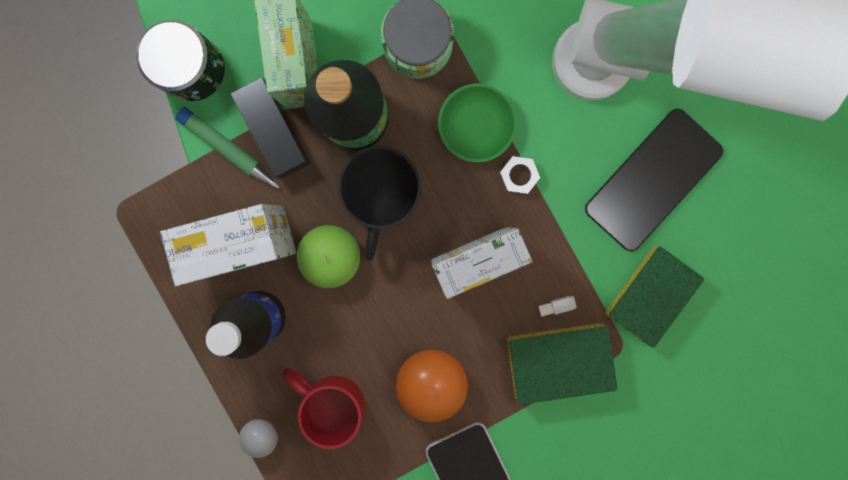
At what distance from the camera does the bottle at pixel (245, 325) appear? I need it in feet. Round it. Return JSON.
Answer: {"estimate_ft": 4}
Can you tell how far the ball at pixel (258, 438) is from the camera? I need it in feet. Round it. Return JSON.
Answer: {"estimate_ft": 4}
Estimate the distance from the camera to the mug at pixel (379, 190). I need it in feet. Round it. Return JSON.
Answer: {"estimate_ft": 4}
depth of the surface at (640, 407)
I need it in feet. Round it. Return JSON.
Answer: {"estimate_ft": 4}
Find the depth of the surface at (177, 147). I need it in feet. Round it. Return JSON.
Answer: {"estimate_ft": 6}
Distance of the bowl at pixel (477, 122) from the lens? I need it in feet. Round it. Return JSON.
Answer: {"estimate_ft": 4}
